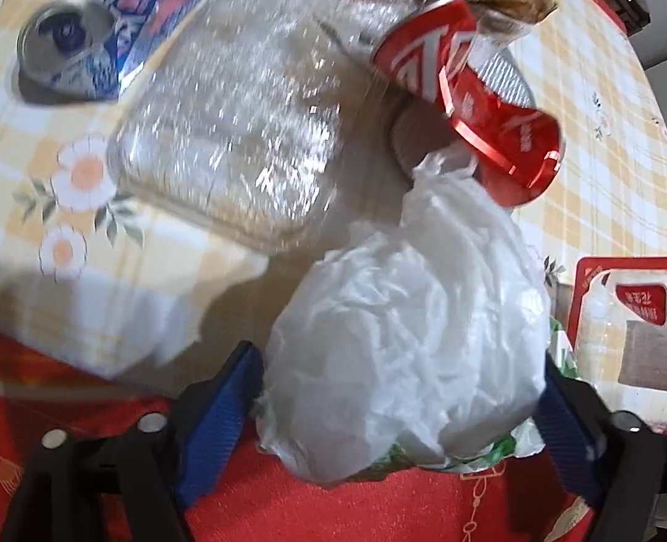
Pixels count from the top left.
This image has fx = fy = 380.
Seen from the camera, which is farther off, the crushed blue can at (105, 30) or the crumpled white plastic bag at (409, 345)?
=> The crushed blue can
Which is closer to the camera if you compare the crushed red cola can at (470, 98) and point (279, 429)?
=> Point (279, 429)
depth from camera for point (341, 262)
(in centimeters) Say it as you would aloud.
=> Ten centimetres
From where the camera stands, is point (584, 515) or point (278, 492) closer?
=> Point (278, 492)
